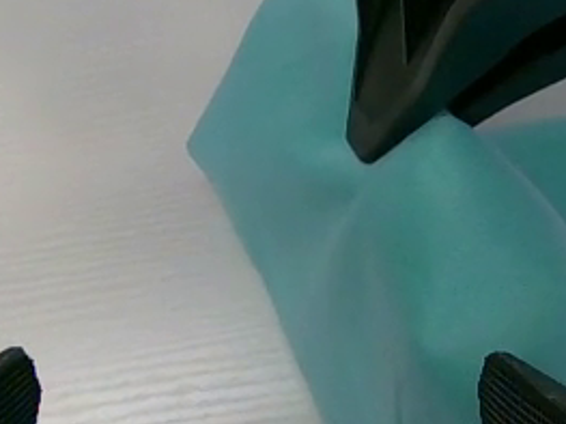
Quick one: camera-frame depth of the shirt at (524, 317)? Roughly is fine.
approx. 16 cm
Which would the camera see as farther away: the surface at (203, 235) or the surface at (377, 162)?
the surface at (203, 235)
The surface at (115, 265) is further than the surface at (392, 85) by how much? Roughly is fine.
approx. 18 cm
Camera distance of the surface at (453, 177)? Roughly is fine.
approx. 17 cm
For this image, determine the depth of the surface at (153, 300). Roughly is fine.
approx. 35 cm
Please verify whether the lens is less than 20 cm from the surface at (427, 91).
yep
